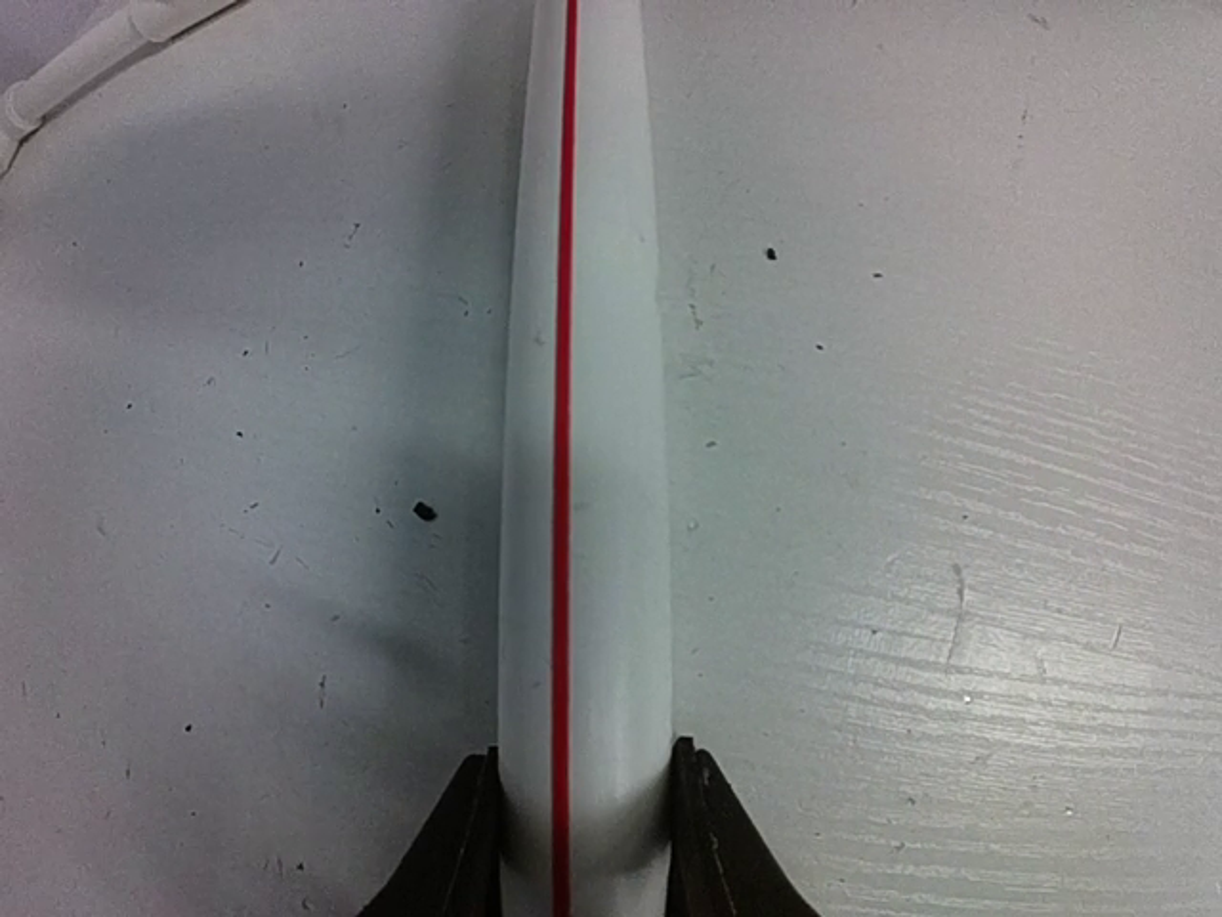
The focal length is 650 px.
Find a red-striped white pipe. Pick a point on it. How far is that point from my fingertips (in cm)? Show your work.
Where the fingertips would meet: pixel (596, 775), depth ≈ 9.4 cm
Red-striped white pipe: pixel (583, 740), depth ≈ 8.8 cm
Ahead = object depth - fingertip depth = 8.8 - 9.4 = -0.6 cm
Right of the fingertips ≈ -0.2 cm
Down from the fingertips ≈ -0.9 cm
Straight-line distance = √(ahead² + right² + down²) = √((-0.6)² + (-0.2)² + (-0.9)²) = 1.1 cm
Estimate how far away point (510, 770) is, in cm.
9.1
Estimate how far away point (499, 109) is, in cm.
14.7
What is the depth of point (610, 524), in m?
0.099
